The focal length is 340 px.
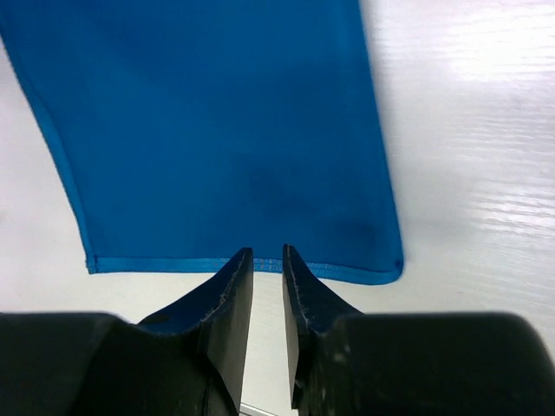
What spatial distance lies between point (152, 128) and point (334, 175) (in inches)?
4.74

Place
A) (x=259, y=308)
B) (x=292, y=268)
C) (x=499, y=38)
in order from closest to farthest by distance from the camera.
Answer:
(x=292, y=268)
(x=499, y=38)
(x=259, y=308)

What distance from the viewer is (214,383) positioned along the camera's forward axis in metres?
0.065

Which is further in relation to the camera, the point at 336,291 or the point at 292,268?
the point at 336,291

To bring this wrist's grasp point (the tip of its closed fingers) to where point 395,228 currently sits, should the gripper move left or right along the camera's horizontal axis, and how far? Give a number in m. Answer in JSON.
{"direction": "right", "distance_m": 0.067}

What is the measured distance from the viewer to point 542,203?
153 millimetres

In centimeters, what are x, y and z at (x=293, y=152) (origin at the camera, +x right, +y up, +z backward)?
(0.8, 3.2, -18.7)

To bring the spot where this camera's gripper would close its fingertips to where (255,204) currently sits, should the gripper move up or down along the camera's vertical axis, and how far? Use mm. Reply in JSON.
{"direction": "up", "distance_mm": 23}

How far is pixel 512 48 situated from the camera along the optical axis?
139 mm

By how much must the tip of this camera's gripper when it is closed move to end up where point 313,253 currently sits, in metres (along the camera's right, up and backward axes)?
(0.026, -0.006, -0.056)

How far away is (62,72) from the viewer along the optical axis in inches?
9.07

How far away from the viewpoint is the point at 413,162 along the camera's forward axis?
6.62 inches

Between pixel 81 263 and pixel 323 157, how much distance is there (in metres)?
0.235

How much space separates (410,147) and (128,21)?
0.571 ft

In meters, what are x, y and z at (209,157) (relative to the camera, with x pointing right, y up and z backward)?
(-0.043, 0.032, -0.209)

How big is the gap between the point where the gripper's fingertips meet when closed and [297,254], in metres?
0.021

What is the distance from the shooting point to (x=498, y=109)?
0.148 meters

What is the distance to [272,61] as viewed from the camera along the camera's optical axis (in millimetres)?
175

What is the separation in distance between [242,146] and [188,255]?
92mm

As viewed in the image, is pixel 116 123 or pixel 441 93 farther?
pixel 116 123

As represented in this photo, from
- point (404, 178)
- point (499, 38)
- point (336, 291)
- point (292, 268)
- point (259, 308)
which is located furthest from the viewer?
point (259, 308)

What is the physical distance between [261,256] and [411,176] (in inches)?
4.05

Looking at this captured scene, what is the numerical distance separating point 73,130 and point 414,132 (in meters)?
0.228

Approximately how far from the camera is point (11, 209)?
1.001 feet

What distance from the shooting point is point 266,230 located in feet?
0.695

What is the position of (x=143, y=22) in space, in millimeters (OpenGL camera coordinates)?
(-78, 108, -195)

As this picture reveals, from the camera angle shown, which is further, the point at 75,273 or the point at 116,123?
the point at 75,273
